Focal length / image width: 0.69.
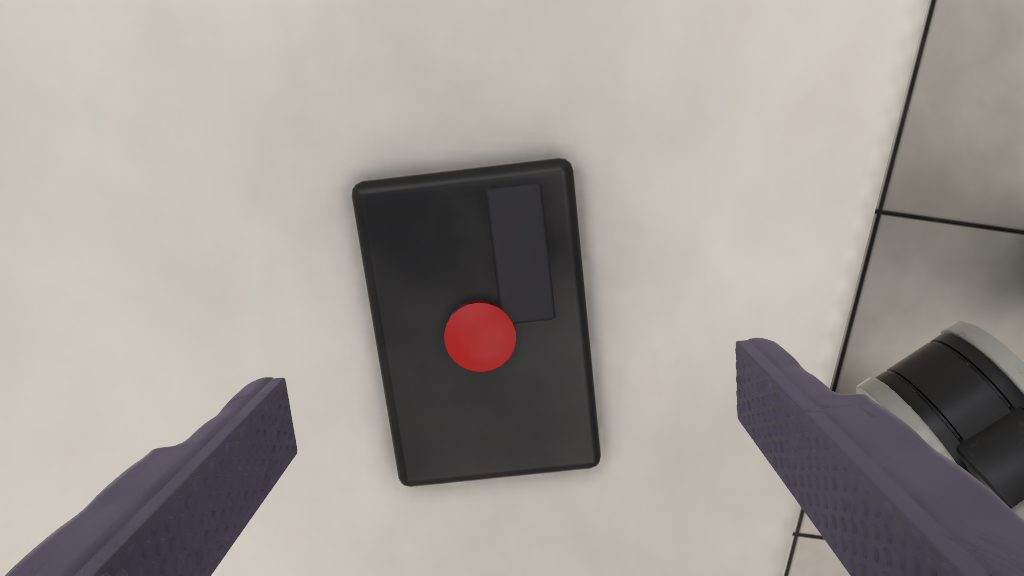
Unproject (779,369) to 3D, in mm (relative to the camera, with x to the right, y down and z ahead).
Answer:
(66, 20, 175)

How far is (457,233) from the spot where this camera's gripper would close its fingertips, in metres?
0.072

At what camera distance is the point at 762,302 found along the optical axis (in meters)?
0.268

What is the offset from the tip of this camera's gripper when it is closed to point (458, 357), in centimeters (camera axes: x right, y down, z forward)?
(-1.9, -0.7, 5.2)

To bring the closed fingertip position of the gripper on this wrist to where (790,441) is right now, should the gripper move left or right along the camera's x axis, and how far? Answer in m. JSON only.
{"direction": "right", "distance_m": 0.062}

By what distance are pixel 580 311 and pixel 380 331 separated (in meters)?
0.074

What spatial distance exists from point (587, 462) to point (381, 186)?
0.129 meters

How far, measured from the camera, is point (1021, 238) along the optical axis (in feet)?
3.228

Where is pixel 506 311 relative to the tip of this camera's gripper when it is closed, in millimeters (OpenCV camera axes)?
(-2, -23, 50)

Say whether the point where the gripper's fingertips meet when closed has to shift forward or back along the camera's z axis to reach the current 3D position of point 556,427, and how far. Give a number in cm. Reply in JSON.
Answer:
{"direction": "forward", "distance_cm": 6.3}

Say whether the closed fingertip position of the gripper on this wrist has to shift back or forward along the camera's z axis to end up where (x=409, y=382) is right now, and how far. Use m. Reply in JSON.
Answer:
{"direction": "forward", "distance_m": 0.060}

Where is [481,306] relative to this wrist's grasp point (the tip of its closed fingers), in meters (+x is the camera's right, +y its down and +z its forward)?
(-0.011, -0.025, 0.048)

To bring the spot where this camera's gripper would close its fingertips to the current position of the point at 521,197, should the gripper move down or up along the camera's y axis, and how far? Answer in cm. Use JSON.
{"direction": "up", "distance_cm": 6.3}

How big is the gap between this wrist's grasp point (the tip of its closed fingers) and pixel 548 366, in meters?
0.060

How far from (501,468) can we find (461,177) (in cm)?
11.1

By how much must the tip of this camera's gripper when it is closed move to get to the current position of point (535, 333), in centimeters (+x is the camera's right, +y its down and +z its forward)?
(0.9, -1.5, 5.5)

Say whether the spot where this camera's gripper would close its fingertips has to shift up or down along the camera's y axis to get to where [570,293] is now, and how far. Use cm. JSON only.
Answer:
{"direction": "up", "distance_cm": 3.0}

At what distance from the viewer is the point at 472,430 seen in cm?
27.0

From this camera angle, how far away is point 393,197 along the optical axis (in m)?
0.250

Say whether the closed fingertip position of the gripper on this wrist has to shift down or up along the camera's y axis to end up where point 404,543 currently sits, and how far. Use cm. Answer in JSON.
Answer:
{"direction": "down", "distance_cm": 7.3}
